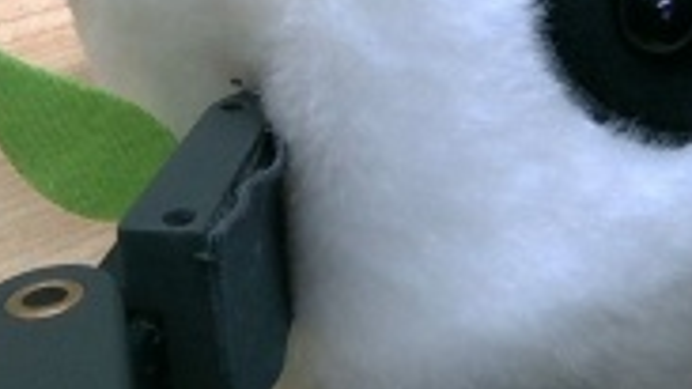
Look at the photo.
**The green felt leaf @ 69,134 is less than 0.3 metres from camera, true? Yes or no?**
Yes

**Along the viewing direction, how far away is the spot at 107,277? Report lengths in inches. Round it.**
The camera sees the spot at 107,277 at a depth of 3 inches.

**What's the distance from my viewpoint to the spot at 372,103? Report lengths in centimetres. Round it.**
In this image, the depth of the spot at 372,103 is roughly 8 centimetres.

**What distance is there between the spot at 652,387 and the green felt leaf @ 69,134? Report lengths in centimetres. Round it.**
The vector from the spot at 652,387 to the green felt leaf @ 69,134 has a length of 9 centimetres.

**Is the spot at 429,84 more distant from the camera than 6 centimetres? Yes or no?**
Yes

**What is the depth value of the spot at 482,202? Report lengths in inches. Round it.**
The z-distance from the camera to the spot at 482,202 is 3 inches.

